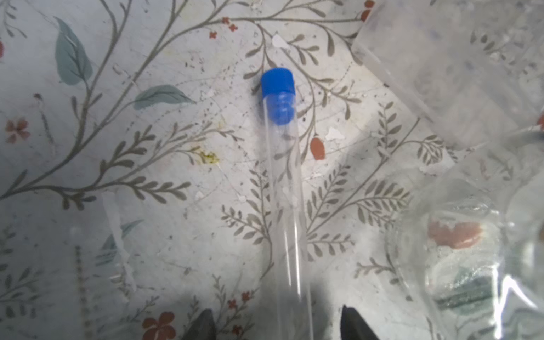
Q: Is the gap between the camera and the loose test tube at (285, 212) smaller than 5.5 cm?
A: No.
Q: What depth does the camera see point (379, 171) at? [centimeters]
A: 12 cm.
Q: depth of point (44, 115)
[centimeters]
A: 11 cm.
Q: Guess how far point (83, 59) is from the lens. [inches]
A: 5 in.
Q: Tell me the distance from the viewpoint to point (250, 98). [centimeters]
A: 12 cm.
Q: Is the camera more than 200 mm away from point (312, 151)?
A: No.
